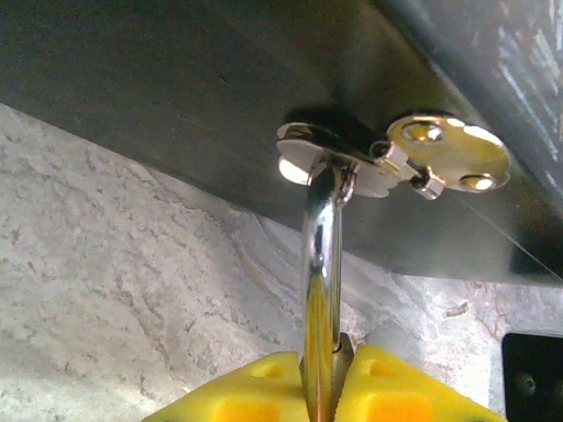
[INFO] the shackle @ (323, 248) depth value: 2.6 inches
[INFO] the hasp @ (334, 160) depth estimate: 2.7 inches
[INFO] closer: the spot at (223, 278) or the spot at (297, 104): the spot at (297, 104)
